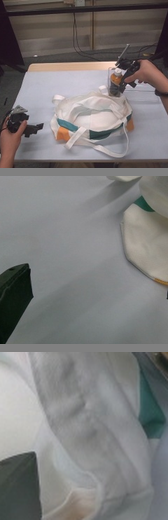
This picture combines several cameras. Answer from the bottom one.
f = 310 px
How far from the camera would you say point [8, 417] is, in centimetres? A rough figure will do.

25

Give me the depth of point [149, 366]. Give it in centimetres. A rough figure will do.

21

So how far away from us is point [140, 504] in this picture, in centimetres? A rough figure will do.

17

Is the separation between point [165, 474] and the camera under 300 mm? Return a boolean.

true

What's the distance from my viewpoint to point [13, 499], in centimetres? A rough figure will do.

8

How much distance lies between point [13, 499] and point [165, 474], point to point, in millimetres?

163

